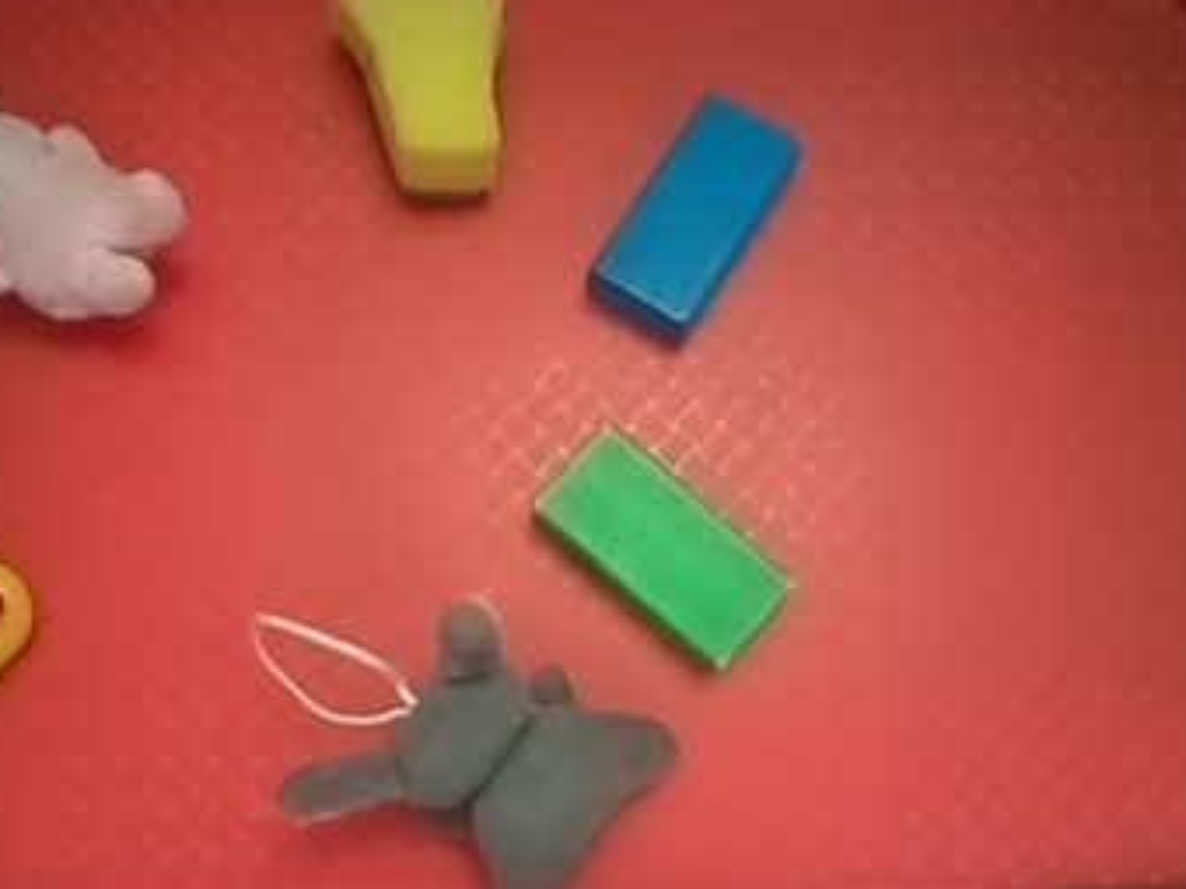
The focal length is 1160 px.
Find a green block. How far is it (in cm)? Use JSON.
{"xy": [666, 544], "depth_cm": 28.1}
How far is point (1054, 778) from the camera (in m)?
0.287
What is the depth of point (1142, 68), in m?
0.308
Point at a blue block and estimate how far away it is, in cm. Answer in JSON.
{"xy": [694, 211], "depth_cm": 29.2}
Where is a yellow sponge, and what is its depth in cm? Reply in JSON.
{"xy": [425, 78], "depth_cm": 28.5}
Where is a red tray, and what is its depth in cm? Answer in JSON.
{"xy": [1075, 446], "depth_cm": 29.7}
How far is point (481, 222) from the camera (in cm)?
30.2
